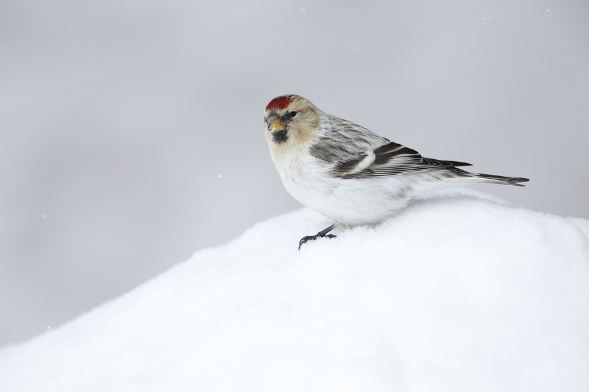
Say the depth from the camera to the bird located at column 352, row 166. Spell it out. Twenty-five centimetres.
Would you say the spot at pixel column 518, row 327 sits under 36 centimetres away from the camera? Yes.
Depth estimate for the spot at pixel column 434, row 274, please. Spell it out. Twenty centimetres.
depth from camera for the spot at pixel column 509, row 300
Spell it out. Nineteen centimetres.
